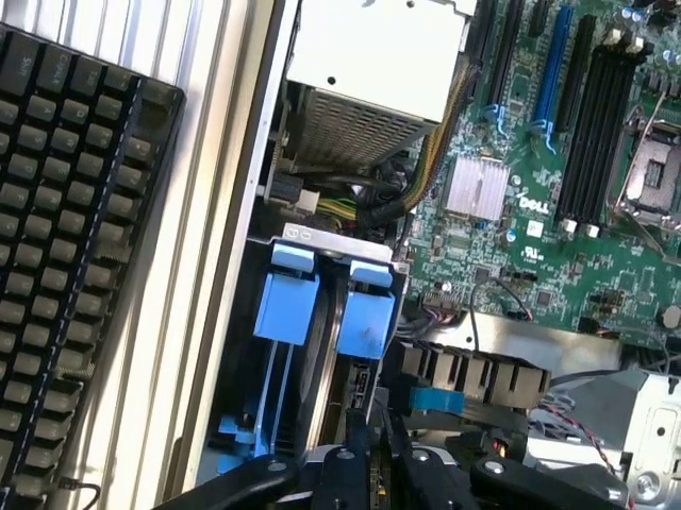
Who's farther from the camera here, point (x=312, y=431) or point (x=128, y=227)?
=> point (x=128, y=227)
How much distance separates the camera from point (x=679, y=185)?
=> 0.355 m
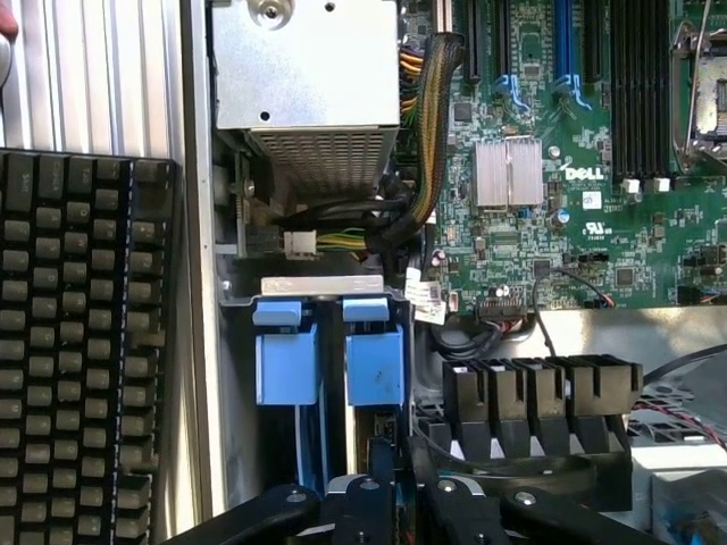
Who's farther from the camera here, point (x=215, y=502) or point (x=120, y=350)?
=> point (x=120, y=350)
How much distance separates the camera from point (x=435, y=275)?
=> 0.305 m
